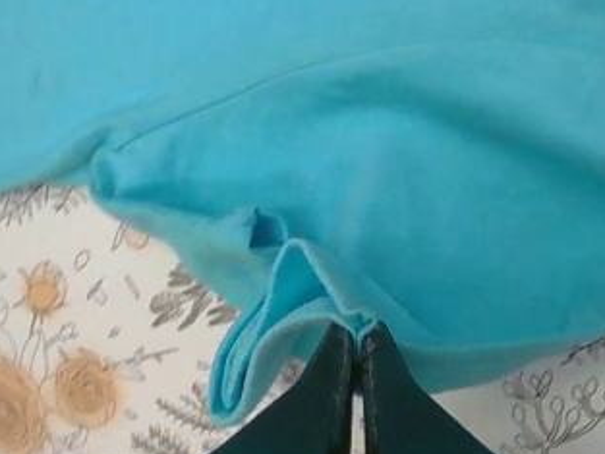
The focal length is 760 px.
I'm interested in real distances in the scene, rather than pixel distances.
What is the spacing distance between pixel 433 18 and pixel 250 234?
0.262 feet

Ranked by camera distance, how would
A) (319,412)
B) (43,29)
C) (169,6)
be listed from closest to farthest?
(319,412) → (169,6) → (43,29)

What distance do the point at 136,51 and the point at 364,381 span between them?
0.164 m

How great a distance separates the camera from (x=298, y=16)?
21.8cm

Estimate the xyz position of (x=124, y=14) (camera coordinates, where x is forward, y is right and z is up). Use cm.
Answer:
(24.4, -5.5, 6.7)

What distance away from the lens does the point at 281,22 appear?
22.0cm

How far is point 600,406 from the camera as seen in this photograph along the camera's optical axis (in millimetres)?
200

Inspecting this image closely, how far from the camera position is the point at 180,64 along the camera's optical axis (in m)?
0.236

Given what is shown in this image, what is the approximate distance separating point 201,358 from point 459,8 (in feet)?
0.450

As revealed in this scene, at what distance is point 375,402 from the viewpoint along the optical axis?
9.9 centimetres

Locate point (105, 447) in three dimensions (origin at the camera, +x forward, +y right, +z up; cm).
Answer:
(27.8, -7.1, -7.9)

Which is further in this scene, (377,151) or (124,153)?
(124,153)

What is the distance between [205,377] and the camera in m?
0.254

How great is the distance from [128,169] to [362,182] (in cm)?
7.8

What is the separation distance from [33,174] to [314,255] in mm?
126

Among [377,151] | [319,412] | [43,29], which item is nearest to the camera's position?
[319,412]

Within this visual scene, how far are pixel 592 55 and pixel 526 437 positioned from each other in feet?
0.350

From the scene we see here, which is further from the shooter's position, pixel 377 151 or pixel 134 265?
pixel 134 265

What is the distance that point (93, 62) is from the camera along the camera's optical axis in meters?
0.251

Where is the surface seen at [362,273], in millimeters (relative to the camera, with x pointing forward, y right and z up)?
(209, 17, -13)

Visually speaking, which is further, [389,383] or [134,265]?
[134,265]

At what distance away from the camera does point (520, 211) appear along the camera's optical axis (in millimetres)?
199

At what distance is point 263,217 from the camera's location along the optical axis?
0.737 feet
